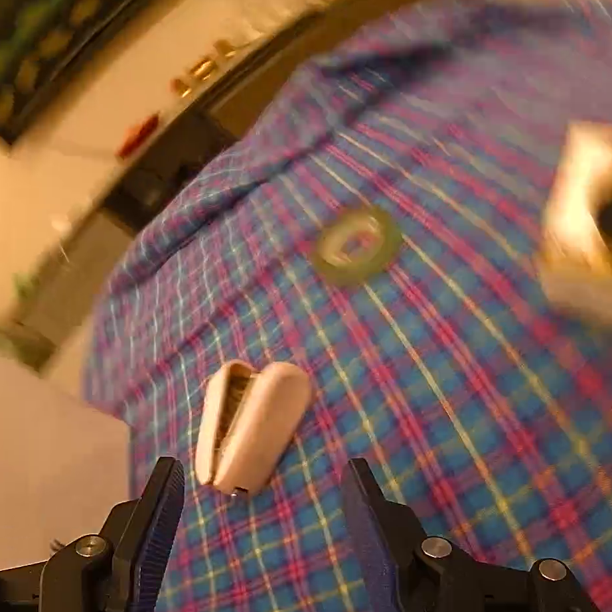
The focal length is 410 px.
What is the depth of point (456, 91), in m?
0.19
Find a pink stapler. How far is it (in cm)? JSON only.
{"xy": [253, 424], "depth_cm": 14.5}
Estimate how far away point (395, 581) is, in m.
0.07
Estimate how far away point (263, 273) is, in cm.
23.3
